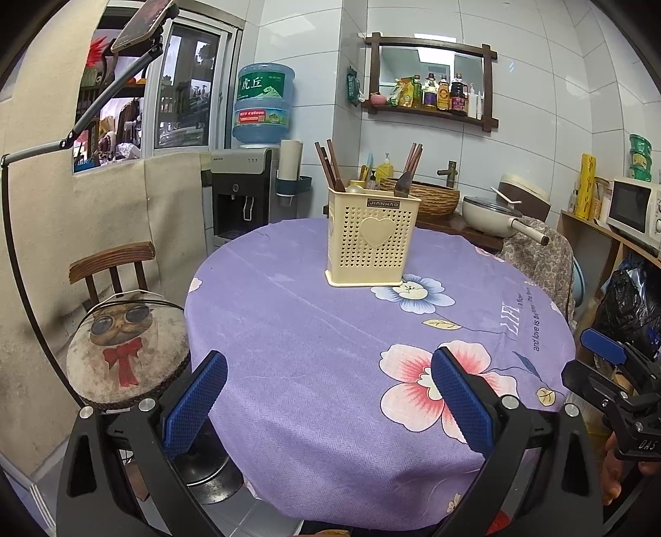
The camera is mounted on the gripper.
Prompt: Point to a cat cushion, then give the depth in cm.
Response: column 124, row 347, 35 centimeters

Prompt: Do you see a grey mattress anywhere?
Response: No

